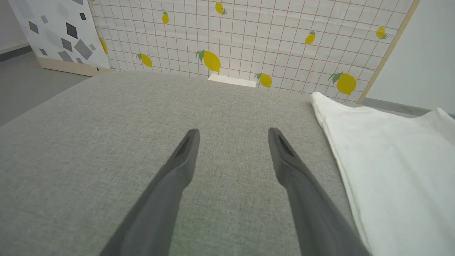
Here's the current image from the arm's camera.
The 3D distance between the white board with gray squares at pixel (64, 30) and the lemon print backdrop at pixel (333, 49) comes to 128 centimeters.
